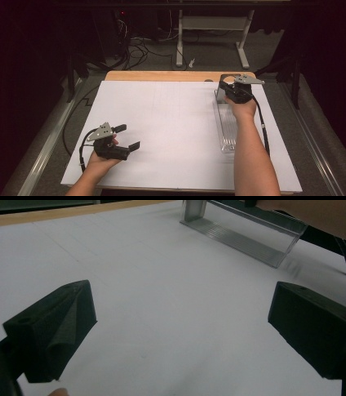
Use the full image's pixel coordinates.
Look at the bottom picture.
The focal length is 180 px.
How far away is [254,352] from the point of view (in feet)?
0.645

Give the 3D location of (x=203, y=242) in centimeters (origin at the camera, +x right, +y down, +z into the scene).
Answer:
(6.7, -11.8, 38.0)

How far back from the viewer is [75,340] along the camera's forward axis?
2.85 inches

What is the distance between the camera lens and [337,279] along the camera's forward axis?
1.205ft

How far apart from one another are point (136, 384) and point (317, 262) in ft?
1.590

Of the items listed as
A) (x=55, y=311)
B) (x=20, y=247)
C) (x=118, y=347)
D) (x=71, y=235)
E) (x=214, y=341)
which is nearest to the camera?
(x=55, y=311)

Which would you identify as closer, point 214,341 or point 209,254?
point 214,341

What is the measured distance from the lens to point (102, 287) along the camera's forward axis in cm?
22.8

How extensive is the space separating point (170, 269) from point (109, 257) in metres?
0.098

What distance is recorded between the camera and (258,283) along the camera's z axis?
304 mm

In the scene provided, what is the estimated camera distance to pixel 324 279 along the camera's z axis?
0.358 meters

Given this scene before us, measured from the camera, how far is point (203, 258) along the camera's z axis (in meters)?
0.331

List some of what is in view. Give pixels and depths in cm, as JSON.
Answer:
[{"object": "tray", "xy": [244, 232], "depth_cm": 44.2}]

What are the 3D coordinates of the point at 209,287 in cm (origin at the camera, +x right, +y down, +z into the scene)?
(5.6, -1.5, 26.8)

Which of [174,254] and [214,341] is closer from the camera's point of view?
[214,341]

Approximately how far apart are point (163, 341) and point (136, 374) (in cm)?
4.3

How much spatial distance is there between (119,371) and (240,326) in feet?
0.499

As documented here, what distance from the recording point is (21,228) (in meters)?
0.294
